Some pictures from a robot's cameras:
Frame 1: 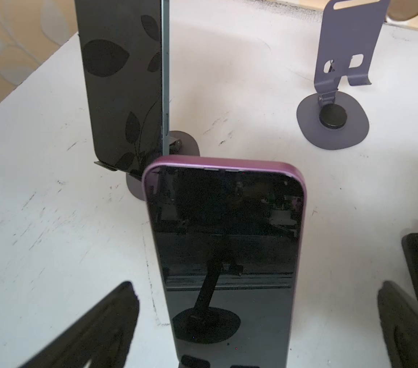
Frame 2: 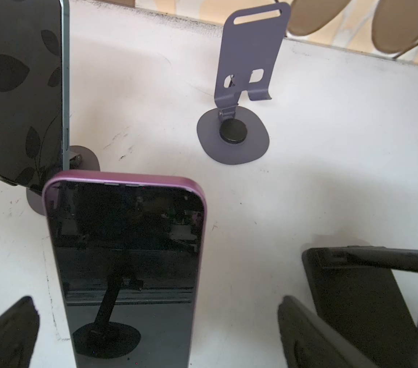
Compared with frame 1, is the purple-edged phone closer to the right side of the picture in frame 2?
no

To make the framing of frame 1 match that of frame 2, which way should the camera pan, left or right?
right

